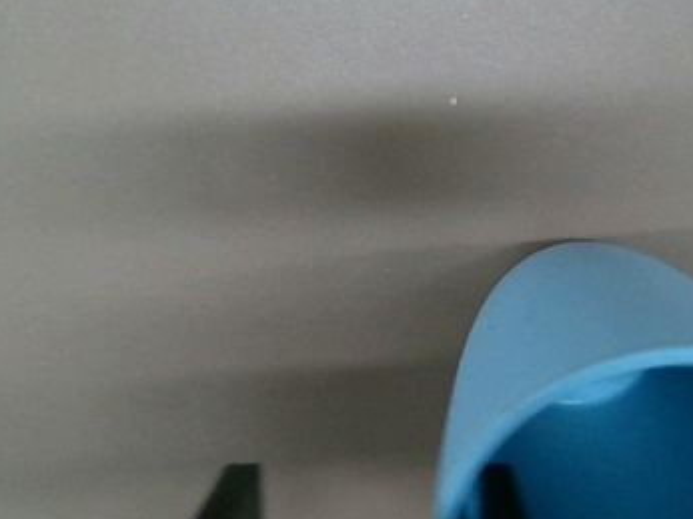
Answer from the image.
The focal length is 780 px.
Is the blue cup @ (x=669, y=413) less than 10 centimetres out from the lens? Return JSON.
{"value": false}
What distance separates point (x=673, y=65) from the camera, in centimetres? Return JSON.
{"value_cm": 19.4}
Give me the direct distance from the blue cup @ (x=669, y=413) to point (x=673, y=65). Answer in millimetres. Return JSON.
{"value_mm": 95}
